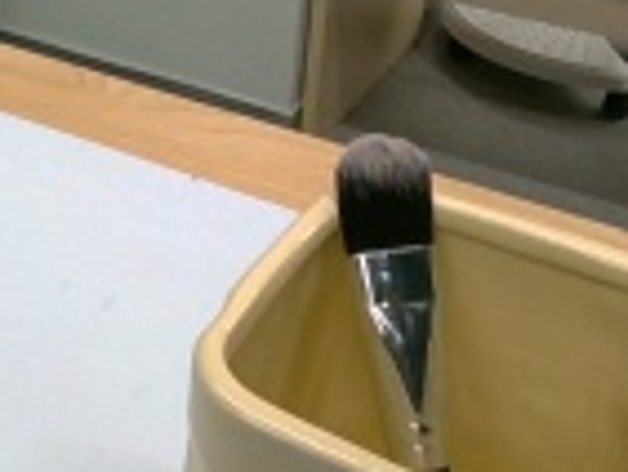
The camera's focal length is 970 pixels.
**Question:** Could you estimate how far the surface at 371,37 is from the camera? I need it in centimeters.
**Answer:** Depth: 174.6 cm.

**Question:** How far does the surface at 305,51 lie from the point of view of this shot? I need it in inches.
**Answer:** Its depth is about 60.7 in.

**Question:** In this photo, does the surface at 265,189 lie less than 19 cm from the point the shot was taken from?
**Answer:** No

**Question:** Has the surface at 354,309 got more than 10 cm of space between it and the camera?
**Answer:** Yes

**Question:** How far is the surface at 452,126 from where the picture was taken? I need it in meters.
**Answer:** About 1.769 m.

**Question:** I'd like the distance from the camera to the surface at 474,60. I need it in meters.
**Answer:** 2.002 m.

